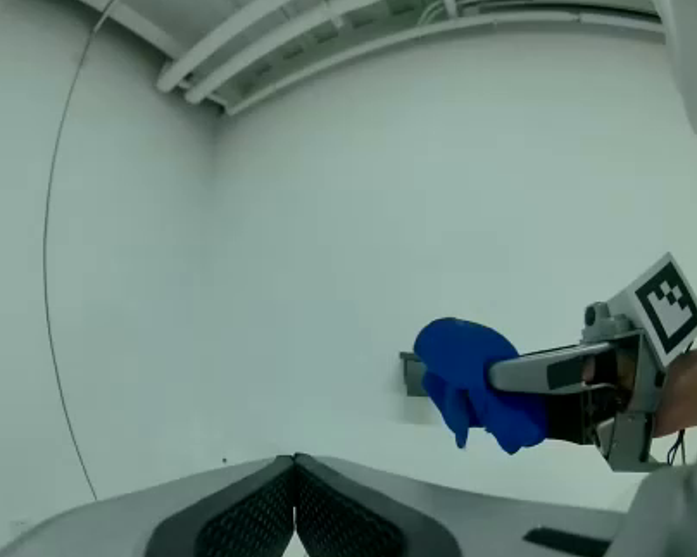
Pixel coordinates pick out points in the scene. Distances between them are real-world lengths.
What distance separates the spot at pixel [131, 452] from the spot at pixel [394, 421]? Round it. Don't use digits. Forty-three inches.
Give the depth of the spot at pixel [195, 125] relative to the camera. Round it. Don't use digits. Fifty-four inches.
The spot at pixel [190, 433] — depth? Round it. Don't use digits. Thirty-nine inches.
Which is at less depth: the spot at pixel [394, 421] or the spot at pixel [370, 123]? The spot at pixel [394, 421].
